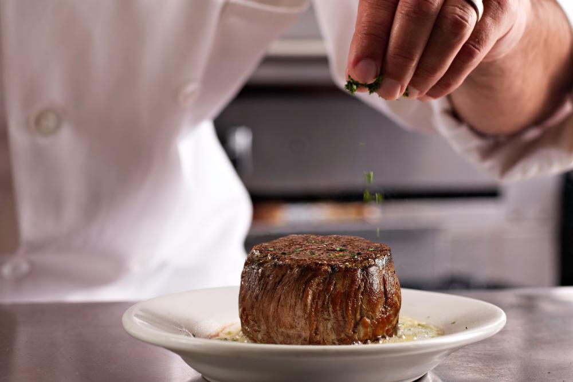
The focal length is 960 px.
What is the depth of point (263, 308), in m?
0.539
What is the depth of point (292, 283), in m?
0.528
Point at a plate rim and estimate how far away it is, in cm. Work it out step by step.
Location: (313, 349)
Opposite edges: (124, 329), (497, 331)
Span in pixels = sqrt((497 - 124)^2 + (331 - 329)^2) = 373 px
Actual span ≈ 18.5 cm
Depth = focal length * actual span / span in pixels = 960 * 18.5 / 373 = 47.6 cm
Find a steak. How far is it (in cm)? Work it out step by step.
Location: (319, 291)
Opposite edges: (239, 293), (399, 288)
Span in pixels = sqrt((399 - 239)^2 + (293 - 288)^2) = 160 px
Actual span ≈ 9.0 cm
Depth = focal length * actual span / span in pixels = 960 * 9.0 / 160 = 54.0 cm
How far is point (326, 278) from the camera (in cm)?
52.5
